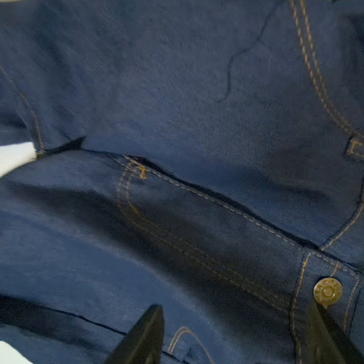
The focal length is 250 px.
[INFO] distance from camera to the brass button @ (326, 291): 15.3cm.
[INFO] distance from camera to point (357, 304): 15.6cm.
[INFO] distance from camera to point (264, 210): 17.0cm.
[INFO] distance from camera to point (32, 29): 23.9cm.
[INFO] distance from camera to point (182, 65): 13.1cm.
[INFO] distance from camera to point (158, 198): 20.6cm.
